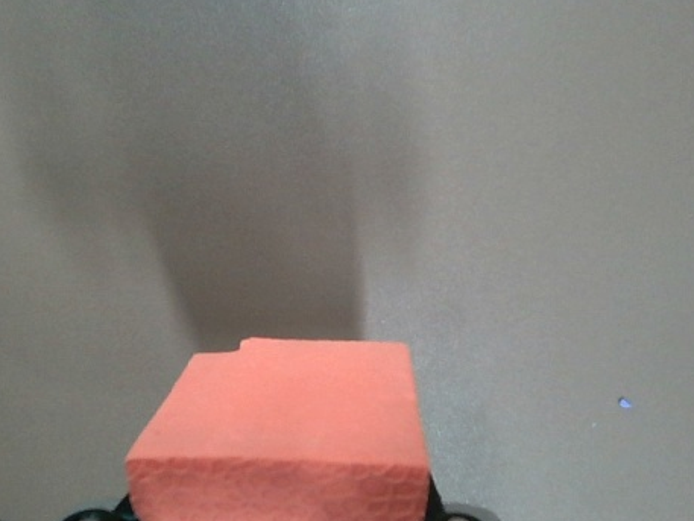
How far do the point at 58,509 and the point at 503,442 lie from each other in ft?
0.614

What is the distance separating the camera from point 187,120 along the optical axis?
211mm

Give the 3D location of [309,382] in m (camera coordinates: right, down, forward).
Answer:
(-0.009, 0.030, 0.144)

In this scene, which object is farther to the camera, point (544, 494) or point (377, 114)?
point (544, 494)

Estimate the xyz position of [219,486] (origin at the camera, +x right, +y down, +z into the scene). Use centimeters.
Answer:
(-2.5, 4.4, 11.4)

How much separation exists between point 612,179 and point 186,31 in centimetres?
16.3

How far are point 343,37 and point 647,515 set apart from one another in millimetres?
229

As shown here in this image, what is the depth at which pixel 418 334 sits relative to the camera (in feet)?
0.753

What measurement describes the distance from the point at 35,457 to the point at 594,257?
9.33 inches

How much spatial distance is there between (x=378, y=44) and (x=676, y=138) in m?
0.114

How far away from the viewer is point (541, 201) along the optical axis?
0.221 m

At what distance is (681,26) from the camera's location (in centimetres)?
21.0

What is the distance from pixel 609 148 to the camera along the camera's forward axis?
21.7 cm

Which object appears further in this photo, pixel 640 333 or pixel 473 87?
pixel 640 333

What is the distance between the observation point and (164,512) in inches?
4.58

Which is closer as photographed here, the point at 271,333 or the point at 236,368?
the point at 236,368

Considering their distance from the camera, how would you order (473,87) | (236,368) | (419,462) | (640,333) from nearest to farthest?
(419,462) < (236,368) < (473,87) < (640,333)

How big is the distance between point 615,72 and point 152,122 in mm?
167

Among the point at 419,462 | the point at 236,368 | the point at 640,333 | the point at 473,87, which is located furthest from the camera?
the point at 640,333

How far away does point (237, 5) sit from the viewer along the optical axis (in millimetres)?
204

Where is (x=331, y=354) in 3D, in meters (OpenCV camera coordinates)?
(-0.004, 0.026, 0.160)

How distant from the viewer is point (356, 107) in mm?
212

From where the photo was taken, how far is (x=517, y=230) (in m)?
0.223
